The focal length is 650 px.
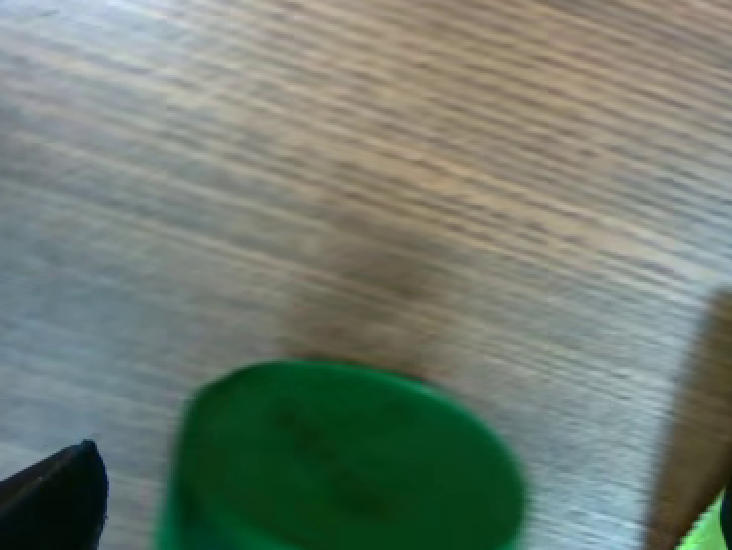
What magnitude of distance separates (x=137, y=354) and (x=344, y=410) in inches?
2.06

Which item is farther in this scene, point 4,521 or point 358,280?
point 358,280

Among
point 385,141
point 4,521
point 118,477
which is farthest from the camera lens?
point 118,477

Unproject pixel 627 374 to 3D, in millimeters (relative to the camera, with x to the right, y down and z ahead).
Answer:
(63, 24, 152)

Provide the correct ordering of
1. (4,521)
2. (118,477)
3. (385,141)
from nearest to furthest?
(4,521), (385,141), (118,477)

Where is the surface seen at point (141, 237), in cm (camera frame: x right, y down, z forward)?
(-5.0, -0.9, 14.8)

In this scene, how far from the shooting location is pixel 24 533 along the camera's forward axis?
81 mm

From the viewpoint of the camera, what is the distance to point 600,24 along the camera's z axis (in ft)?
0.428

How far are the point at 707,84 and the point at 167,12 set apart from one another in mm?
116

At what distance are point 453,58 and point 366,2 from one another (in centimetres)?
2.1

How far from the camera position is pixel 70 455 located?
0.299ft

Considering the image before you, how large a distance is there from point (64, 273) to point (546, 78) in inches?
4.56

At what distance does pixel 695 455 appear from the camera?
0.157m

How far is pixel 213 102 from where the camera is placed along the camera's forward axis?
5.46 inches

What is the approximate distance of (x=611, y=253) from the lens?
14.4cm

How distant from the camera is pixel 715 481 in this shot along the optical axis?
0.159m

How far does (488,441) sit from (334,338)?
4.4 centimetres

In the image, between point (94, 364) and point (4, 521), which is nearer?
point (4, 521)

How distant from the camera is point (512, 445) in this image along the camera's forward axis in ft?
0.519

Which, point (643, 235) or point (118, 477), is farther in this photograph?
point (118, 477)

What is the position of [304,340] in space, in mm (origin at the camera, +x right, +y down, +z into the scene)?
(-14, 15, 153)

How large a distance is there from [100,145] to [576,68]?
104 millimetres

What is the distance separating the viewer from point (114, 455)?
0.536 feet
